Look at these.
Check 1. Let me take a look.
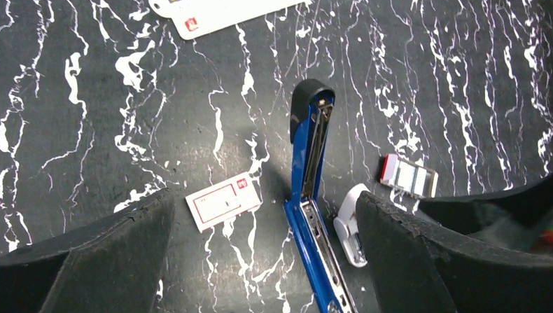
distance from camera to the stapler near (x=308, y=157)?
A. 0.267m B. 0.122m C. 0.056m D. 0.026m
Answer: A
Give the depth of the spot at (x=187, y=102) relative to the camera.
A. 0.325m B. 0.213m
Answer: A
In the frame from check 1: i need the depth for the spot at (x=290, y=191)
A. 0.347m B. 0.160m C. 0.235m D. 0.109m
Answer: A
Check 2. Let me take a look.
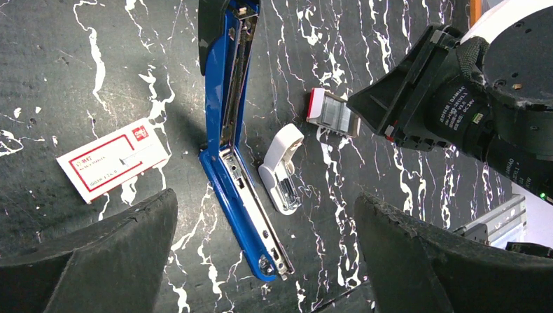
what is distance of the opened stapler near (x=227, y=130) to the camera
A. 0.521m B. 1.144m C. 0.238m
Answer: C
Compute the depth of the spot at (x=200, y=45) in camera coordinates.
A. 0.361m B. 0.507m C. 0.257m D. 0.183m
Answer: D
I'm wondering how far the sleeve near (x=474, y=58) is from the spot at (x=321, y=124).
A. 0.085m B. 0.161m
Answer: B
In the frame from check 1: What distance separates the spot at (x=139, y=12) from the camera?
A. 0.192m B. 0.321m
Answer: B
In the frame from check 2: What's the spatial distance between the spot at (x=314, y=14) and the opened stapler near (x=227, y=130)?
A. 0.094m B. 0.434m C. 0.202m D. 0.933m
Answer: C
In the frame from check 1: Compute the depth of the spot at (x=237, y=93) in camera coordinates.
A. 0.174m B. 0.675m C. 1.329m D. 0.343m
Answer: D
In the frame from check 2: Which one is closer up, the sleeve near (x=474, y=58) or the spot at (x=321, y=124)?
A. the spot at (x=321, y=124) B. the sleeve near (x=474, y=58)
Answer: B
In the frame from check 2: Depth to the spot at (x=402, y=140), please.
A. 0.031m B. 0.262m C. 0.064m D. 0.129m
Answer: B
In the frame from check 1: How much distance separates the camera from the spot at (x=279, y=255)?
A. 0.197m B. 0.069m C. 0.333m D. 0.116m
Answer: C
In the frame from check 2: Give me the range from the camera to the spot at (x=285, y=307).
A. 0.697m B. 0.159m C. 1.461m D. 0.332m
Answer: D
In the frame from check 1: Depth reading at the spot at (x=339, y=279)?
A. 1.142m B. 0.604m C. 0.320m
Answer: C
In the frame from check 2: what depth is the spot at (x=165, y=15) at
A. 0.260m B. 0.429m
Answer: A
